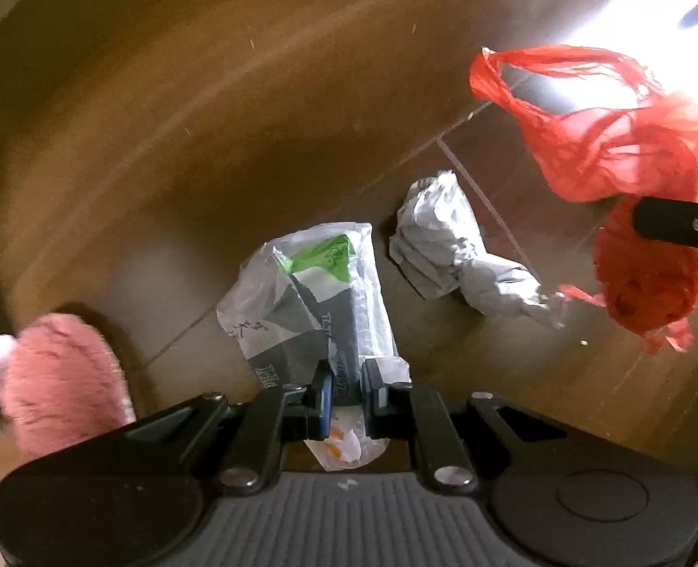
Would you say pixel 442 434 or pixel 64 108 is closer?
pixel 442 434

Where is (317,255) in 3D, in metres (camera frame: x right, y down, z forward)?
(-0.011, -0.010, 0.125)

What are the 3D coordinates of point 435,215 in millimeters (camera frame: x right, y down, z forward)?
(55, -43, 226)

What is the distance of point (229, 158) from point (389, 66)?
15.0 centimetres

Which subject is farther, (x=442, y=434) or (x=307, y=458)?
(x=307, y=458)

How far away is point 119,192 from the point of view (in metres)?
0.252

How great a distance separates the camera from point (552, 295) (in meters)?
0.269

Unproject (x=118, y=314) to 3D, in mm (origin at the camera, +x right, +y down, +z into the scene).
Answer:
(-187, 25, 255)

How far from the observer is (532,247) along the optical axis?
0.897 ft

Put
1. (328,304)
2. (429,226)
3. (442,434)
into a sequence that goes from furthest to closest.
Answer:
(429,226) > (328,304) > (442,434)

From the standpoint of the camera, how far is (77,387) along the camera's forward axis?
223 mm

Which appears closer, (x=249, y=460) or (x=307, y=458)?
(x=249, y=460)

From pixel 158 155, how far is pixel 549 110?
34.2 centimetres

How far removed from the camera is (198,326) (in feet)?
0.850

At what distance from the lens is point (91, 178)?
24.9 cm

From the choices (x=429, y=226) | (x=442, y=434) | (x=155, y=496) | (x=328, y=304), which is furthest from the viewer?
(x=429, y=226)

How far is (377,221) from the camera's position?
0.265m

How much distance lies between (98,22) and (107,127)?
15.0 centimetres

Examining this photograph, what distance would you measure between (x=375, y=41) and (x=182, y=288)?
257 mm

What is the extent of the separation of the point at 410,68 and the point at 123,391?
1.161 ft

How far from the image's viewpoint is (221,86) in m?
0.254

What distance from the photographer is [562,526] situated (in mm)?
41

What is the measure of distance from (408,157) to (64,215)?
30.0 centimetres
